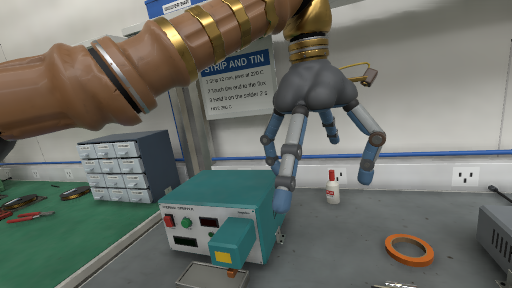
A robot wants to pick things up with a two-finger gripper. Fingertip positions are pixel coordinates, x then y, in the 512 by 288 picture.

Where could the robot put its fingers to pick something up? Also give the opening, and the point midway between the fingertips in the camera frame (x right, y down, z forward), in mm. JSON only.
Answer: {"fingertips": [[379, 243], [399, 248]], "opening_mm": 36, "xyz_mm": [291, 223, 481]}

